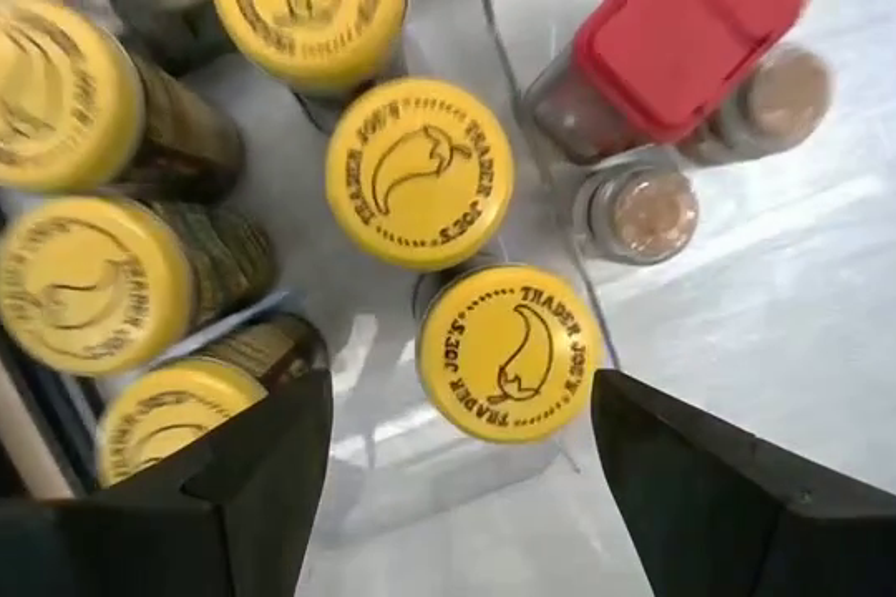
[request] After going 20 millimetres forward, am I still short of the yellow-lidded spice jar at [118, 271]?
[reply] Yes
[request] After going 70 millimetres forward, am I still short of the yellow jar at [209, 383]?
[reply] No
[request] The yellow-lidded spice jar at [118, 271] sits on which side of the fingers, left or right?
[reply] Should be left.
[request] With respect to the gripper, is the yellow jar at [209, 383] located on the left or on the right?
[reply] My answer: left.
